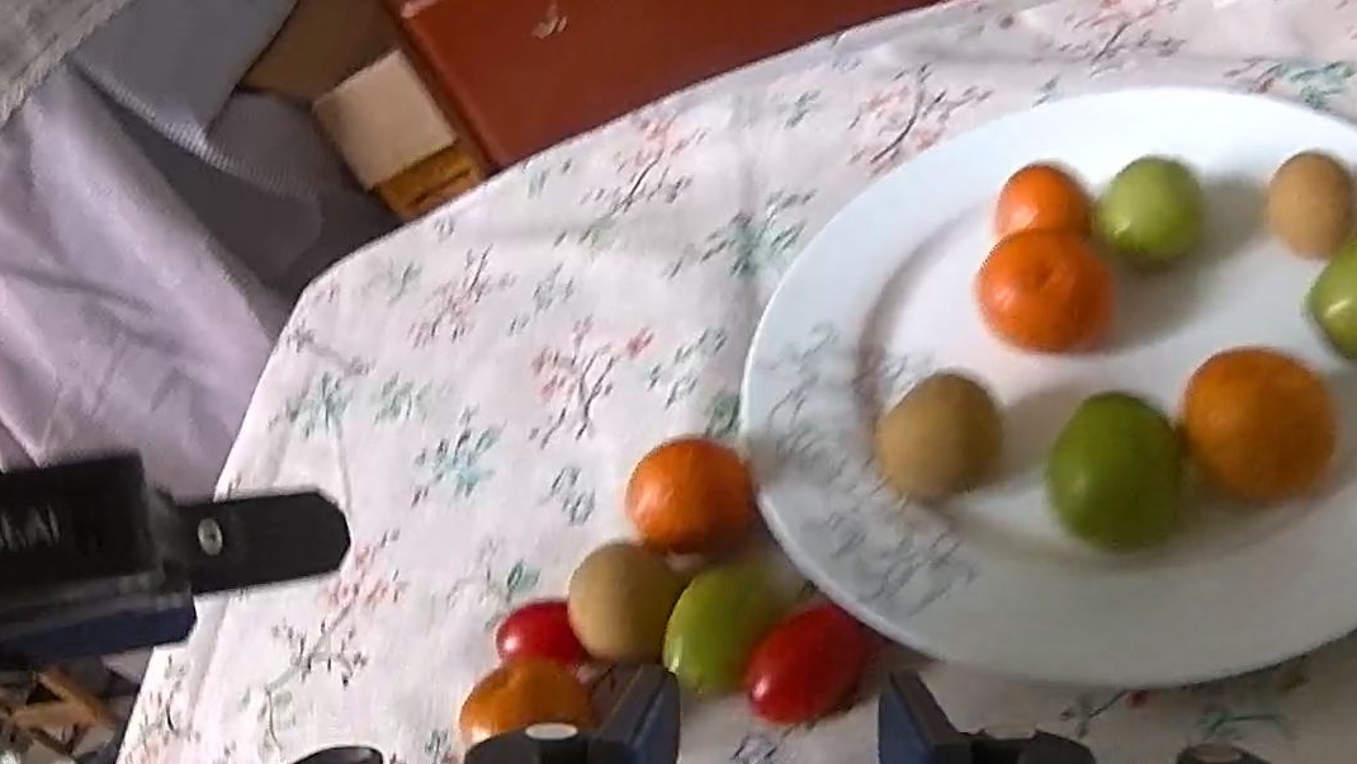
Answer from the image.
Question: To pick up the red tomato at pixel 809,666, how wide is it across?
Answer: about 2.3 cm

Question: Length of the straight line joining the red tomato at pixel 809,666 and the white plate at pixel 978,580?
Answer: about 4.1 cm

